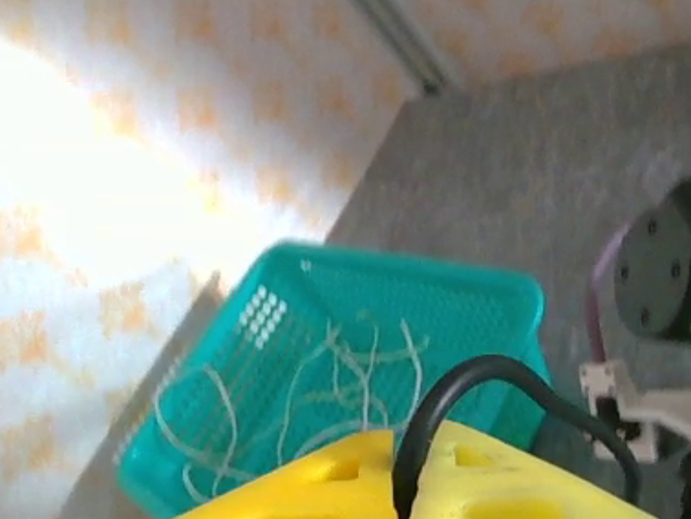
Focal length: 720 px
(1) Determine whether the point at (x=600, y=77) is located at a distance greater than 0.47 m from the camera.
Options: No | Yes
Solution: Yes
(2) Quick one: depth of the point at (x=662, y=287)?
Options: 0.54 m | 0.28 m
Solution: 0.28 m
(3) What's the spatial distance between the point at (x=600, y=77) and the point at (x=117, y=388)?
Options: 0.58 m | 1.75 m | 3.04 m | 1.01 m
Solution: 0.58 m
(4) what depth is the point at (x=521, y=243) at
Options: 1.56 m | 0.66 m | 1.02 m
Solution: 0.66 m
